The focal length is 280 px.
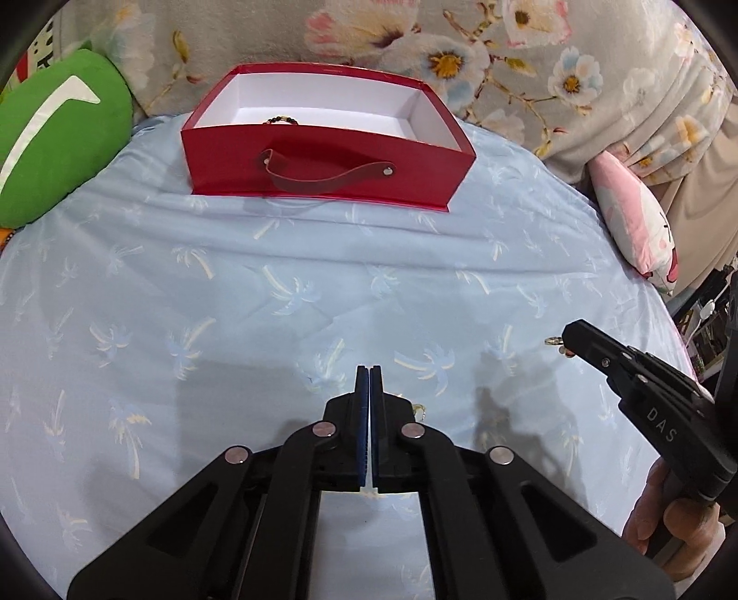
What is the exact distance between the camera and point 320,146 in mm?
251

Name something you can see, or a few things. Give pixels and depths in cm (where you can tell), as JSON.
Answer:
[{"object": "red box", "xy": [222, 157], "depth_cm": 24.0}, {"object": "pink pillow", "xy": [641, 231]}, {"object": "small gold earring", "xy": [552, 342], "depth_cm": 16.3}, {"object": "green cushion", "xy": [56, 139]}, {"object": "light blue palm-print sheet", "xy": [231, 300], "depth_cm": 20.7}, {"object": "beaded bracelet", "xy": [282, 119]}]

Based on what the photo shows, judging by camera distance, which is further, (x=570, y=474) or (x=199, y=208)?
(x=199, y=208)

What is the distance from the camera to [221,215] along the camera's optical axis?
25.7 cm

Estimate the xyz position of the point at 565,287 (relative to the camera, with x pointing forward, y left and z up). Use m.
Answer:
(0.327, -0.274, 0.017)

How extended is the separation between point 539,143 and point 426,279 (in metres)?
0.58

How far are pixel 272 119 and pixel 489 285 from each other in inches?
15.66

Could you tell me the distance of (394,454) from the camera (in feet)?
0.23

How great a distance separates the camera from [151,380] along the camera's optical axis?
0.15 metres

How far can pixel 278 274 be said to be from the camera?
0.23 m

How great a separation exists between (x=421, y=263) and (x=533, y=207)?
328mm

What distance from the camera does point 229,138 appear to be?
0.22m

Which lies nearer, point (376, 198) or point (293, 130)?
point (293, 130)

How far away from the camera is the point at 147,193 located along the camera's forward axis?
25.6cm

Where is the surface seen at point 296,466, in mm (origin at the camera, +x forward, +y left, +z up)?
(60, 18, -41)

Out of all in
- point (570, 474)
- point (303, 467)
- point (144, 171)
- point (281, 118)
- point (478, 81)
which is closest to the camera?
point (303, 467)

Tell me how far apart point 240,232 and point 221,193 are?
80mm

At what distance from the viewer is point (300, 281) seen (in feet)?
0.76
